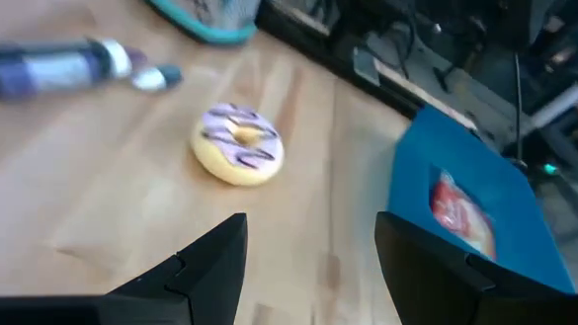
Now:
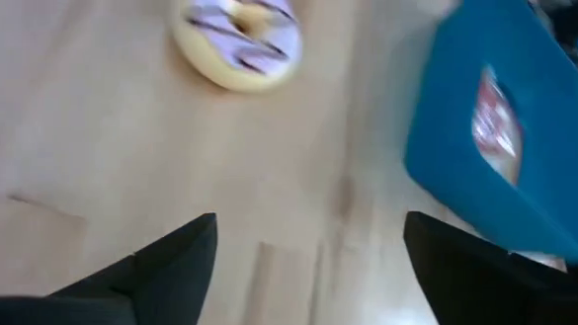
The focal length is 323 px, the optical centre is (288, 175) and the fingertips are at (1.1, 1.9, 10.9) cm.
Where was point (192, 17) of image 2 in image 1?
[205, 133]
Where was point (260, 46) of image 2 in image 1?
[254, 151]
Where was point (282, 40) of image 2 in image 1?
[269, 148]
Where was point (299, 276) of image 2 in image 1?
out of view
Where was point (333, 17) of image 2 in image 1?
[310, 138]
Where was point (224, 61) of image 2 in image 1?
[228, 160]
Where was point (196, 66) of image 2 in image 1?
[207, 168]
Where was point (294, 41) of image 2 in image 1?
[279, 148]
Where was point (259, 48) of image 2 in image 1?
[253, 152]
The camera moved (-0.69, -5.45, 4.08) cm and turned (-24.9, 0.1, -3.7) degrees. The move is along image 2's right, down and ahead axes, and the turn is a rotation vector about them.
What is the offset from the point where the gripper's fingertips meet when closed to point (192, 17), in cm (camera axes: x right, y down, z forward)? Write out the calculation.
In image 1: (205, 133)
Lens distortion: small
Without the rotation = (205, 133) rotated by (24.9, -0.1, 3.7) degrees = (198, -36)
Parallax in y = -36 − 17 = -53 px
Pixels from centre = -36 − 175 = -211 px
Depth = (focal length × move down − pixels from centre × move ahead) / parallax = (323 × (-5.45) − (-211) × 4.08) / (-53) = (-1760.35 − (-860.88)) / (-53) = -899.47 / (-53) = 17.0 cm
Right of the camera = (x − centre x) × depth / focal length = (192 − 288) × 17.0 / 323 = -5.1 cm
Down from the camera = (y − centre y) × depth / focal length = (17 − 175) × 17.0 / 323 = -8.3 cm
From the fingertips = (right, down, depth) − fingertips = (-5.1, -8.3, 17.0) − (1.1, 1.9, 10.9) = (-6.2, -10.2, 6.1) cm
Between the fingers? no
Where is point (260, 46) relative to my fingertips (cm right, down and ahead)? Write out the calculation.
In image 1: (254, 151)
Lens distortion: small
Without the rotation = (254, 151) rotated by (24.9, -0.1, 3.7) degrees = (255, -8)
Parallax in y = -8 − 46 = -54 px
Pixels from centre = -8 − 175 = -183 px
Depth = (focal length × move down − pixels from centre × move ahead) / parallax = (323 × (-5.45) − (-183) × 4.08) / (-54) = (-1760.35 − (-746.64)) / (-54) = -1013.71 / (-54) = 18.8 cm
Right of the camera = (x − centre x) × depth / focal length = (260 − 288) × 18.8 / 323 = -1.6 cm
Down from the camera = (y − centre y) × depth / focal length = (46 − 175) × 18.8 / 323 = -7.5 cm
From the fingertips = (right, down, depth) − fingertips = (-1.6, -7.5, 18.8) − (1.1, 1.9, 10.9) = (-2.7, -9.4, 7.9) cm
Between the fingers? no
